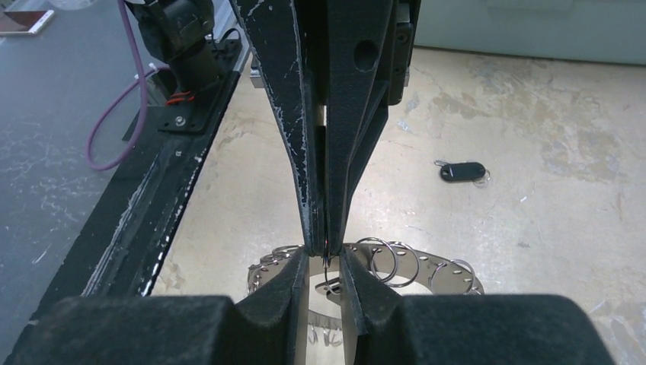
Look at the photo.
Question: Does the spot at pixel 485,104 sit beyond the 100 centimeters mark from the camera?
Answer: no

Question: Which of these is closer to the viewer: the spot at pixel 195,192 or the spot at pixel 309,44?
Answer: It's the spot at pixel 309,44.

Question: Let me check the distance from the spot at pixel 485,104 to the spot at pixel 39,124.
Answer: ~63.9 centimeters

